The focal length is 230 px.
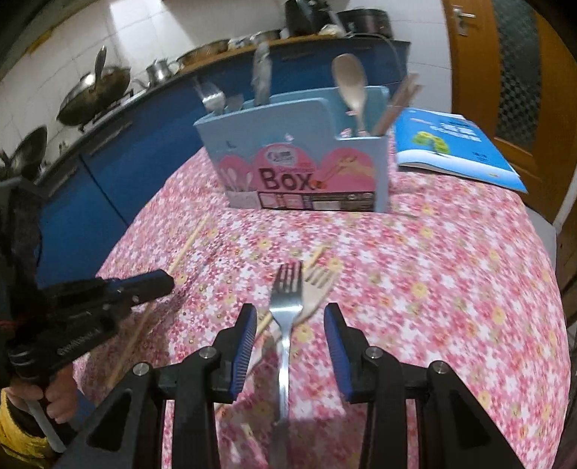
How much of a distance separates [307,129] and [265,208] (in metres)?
0.110

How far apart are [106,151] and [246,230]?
542 mm

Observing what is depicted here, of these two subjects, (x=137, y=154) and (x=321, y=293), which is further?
(x=137, y=154)

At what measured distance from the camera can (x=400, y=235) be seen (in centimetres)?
18.3

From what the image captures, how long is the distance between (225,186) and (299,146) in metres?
0.110

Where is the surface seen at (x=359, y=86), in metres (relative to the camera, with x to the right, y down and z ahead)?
(0.066, -0.142, 0.178)

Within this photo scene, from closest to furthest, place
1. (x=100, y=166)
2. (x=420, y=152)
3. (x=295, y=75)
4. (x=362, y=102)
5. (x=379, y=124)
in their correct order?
(x=379, y=124) < (x=362, y=102) < (x=420, y=152) < (x=100, y=166) < (x=295, y=75)

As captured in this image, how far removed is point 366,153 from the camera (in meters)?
0.178

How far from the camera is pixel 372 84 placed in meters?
0.913

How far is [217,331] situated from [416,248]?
0.571ft

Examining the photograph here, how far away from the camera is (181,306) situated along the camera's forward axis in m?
0.185

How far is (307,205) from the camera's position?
0.235 meters

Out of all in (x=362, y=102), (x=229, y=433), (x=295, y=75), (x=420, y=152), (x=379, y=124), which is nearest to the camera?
(x=229, y=433)

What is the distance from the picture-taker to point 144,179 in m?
0.558

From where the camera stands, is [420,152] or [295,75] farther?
[295,75]

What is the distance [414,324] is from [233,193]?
22.7cm

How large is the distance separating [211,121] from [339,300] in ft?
0.650

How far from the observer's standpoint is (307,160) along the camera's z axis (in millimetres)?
196

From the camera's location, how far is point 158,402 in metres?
0.056

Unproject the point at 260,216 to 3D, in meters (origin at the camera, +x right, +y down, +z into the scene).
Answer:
(-0.030, -0.019, 0.245)

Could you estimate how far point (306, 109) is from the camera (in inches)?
6.39

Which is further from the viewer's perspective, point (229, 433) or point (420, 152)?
point (420, 152)

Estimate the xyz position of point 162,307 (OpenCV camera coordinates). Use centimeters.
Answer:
(-12.2, 6.9, 19.0)
